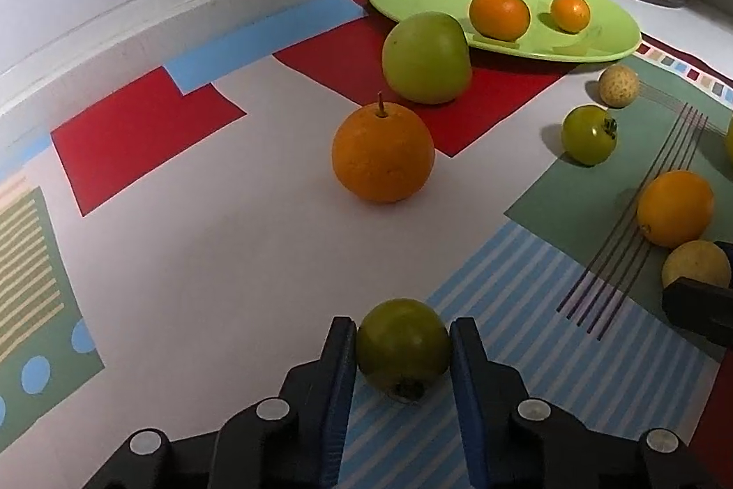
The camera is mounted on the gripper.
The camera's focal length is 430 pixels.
| the green apple @ [425, 56] camera depth | 7.7 inches |
| the green apple @ [425, 56] width (real) | 1.7 inches |
